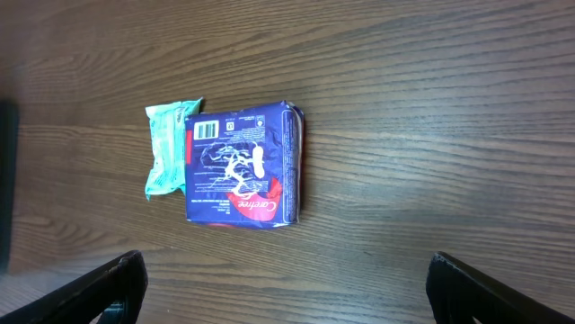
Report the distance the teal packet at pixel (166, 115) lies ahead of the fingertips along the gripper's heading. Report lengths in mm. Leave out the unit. 293
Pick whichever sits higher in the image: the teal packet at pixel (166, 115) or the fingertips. the teal packet at pixel (166, 115)
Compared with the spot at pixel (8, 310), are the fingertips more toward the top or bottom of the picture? top
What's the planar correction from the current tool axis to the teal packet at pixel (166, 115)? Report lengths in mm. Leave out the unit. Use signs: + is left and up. (155, -32)
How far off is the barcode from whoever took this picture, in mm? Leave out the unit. 311
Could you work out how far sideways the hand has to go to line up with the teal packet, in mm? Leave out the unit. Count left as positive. 155
